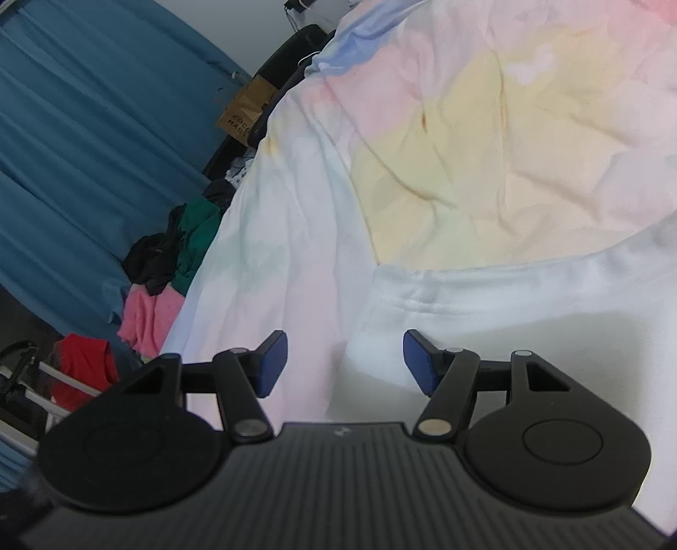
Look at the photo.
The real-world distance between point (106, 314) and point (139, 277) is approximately 0.256 m.
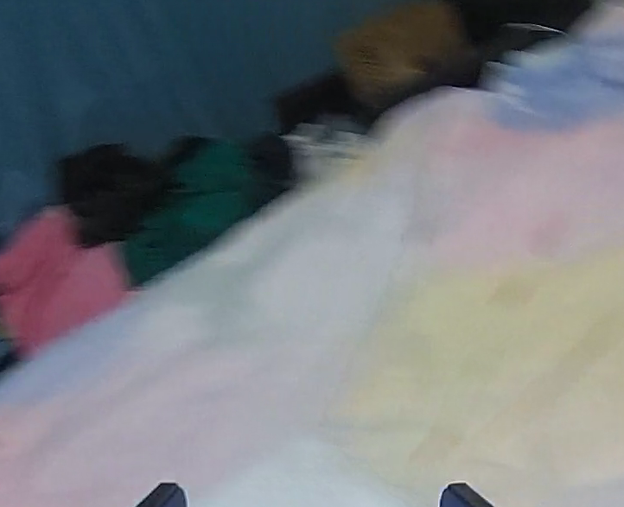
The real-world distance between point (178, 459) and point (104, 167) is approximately 1.314 m.
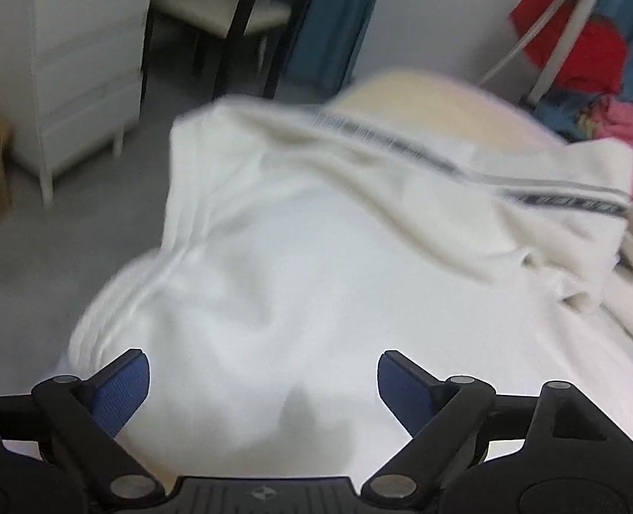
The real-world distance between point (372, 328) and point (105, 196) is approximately 1.140 m.
